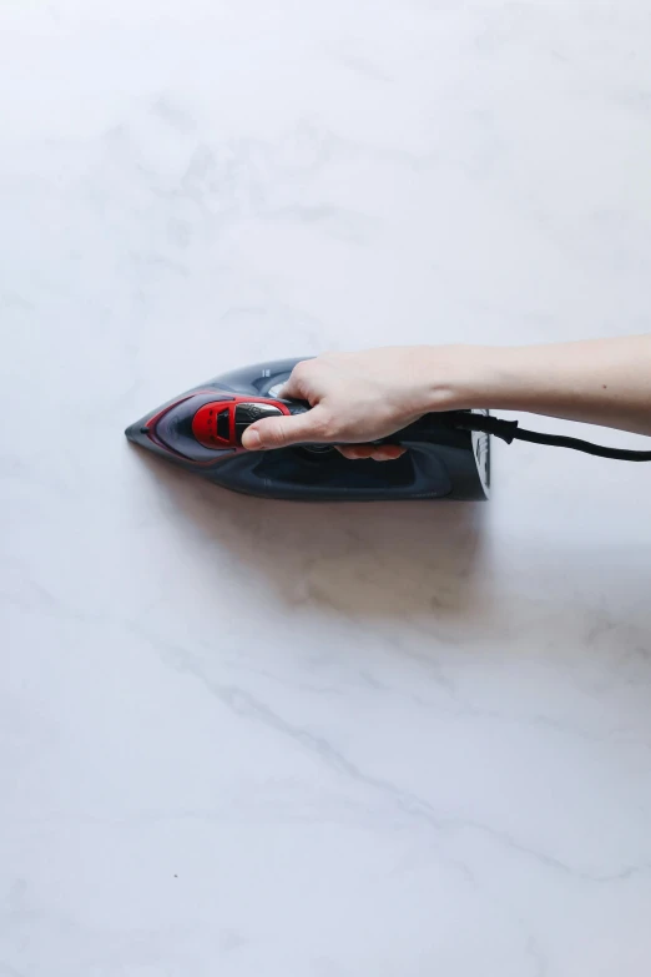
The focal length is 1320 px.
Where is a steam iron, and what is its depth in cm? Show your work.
Pixel: (309, 464)
Opposite edges: (132, 424), (487, 472)
Apparent size = √((487 − 132)² + (472 − 424)²) = 358 px
Real size ≈ 28.5 cm
Distance = focal length × real size ÷ apparent size = 1320 × 28.5 ÷ 358 = 105.1 cm
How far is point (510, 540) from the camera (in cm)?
111.9
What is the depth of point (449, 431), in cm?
100.9
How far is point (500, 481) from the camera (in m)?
1.120
